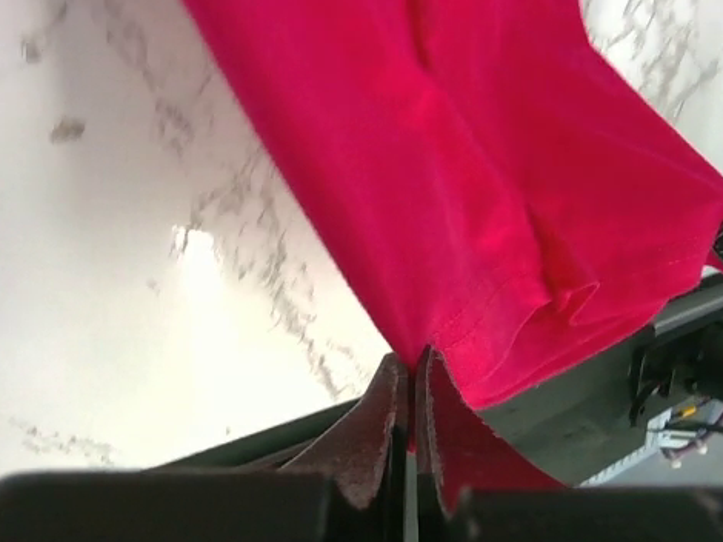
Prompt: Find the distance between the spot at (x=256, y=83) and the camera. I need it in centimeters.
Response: Its depth is about 22.6cm.

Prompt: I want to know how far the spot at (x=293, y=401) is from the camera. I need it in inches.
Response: That's 11.4in.

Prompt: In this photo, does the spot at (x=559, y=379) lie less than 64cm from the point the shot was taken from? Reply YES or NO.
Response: YES

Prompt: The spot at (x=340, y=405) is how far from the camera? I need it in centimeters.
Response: 30.5cm or so.

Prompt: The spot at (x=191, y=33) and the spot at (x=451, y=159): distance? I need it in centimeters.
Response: Around 10.8cm.

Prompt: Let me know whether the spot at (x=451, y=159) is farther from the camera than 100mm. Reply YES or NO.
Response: YES

